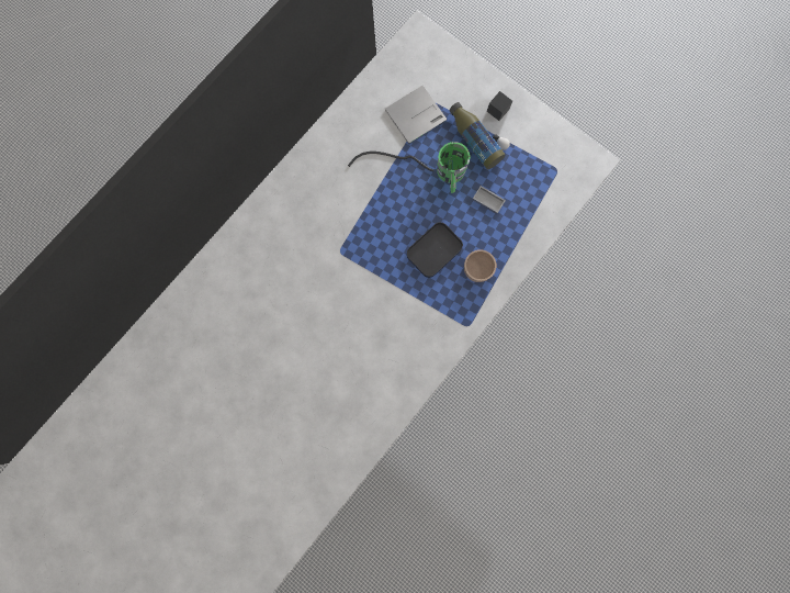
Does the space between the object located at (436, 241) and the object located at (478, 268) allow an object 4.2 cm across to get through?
no

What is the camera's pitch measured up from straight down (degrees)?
8

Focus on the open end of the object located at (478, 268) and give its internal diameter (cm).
6.5

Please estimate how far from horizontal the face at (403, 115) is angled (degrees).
0

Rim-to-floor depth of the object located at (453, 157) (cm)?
6.9

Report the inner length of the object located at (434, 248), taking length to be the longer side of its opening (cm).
11.5

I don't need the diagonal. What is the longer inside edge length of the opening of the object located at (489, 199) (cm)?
6.2

